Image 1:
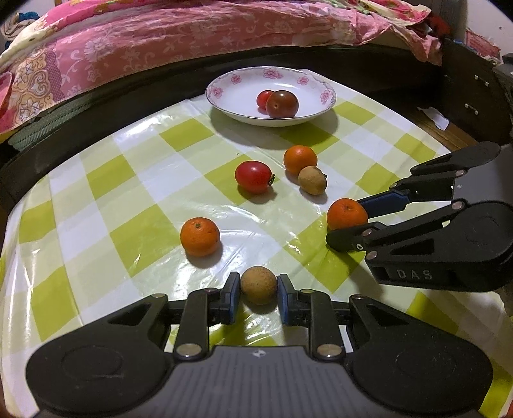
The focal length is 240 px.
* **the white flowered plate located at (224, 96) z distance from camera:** 0.316 m
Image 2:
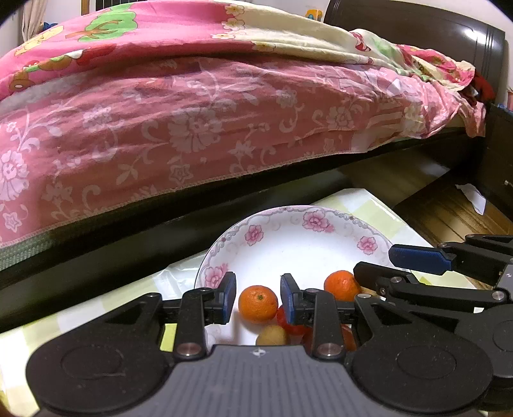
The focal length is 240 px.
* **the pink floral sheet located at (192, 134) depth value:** 0.174 m
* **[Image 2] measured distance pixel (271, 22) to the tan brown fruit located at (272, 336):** 0.325 m
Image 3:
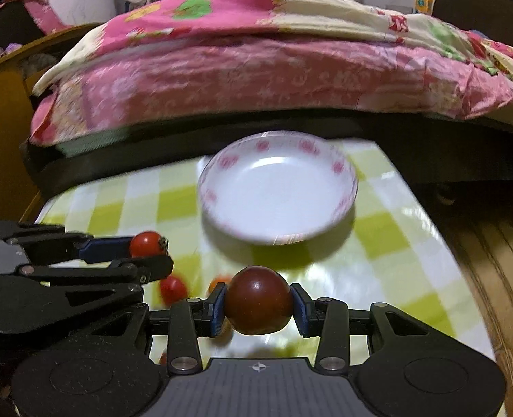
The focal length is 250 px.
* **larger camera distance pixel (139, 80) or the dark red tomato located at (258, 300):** pixel (139, 80)
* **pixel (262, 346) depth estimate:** 0.190 m
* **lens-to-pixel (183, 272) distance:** 0.247 m
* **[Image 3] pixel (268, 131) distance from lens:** 0.358 m
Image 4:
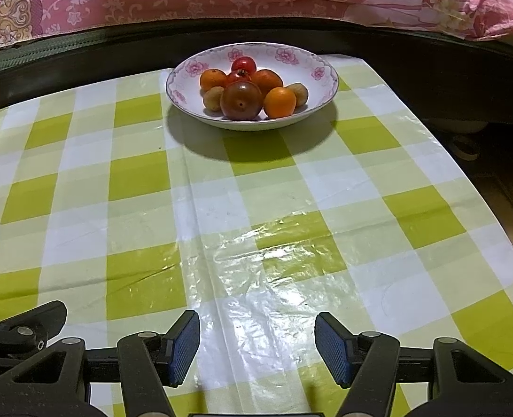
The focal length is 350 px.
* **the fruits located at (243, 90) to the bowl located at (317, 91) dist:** 0.095 m
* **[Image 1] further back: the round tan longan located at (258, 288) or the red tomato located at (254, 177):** the red tomato
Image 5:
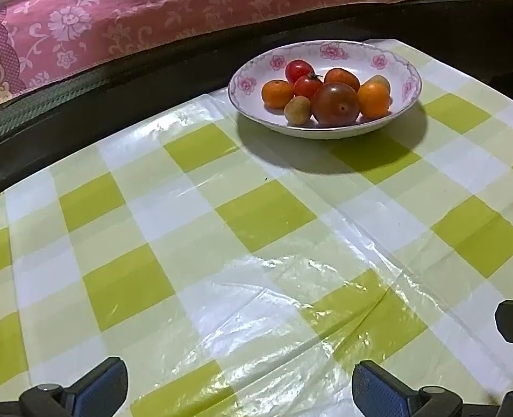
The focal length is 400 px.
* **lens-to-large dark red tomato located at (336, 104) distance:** 0.320 m
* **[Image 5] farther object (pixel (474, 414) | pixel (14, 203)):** pixel (14, 203)
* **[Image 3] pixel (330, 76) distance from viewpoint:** 0.317 m
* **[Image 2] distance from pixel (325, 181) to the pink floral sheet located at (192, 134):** 0.161 m
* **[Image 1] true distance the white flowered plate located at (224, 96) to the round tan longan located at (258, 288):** 0.291 m
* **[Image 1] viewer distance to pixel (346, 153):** 0.263 m
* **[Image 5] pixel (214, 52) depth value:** 0.412 m
